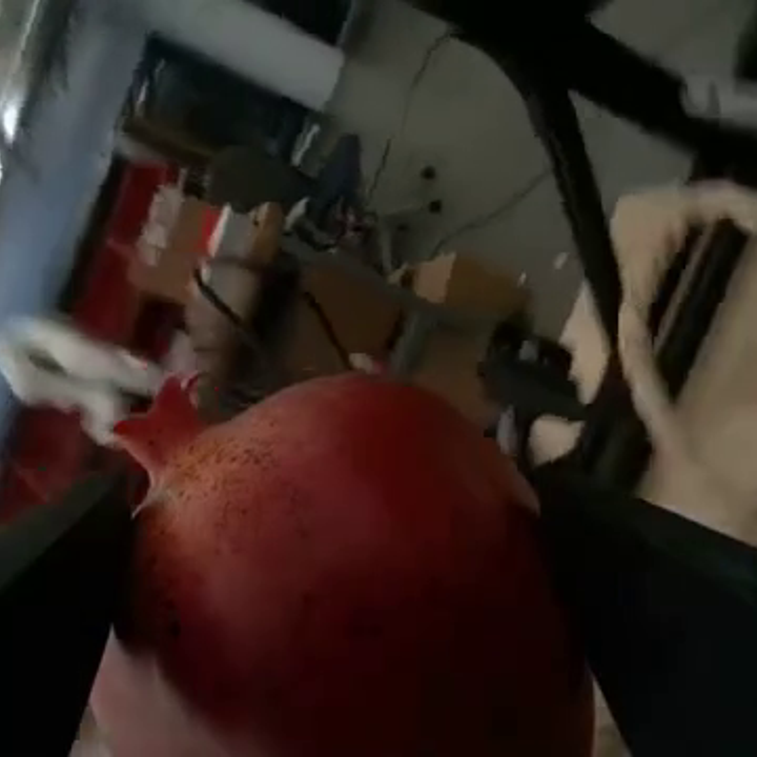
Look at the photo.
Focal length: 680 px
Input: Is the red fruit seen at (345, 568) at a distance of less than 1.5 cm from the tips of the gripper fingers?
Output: No
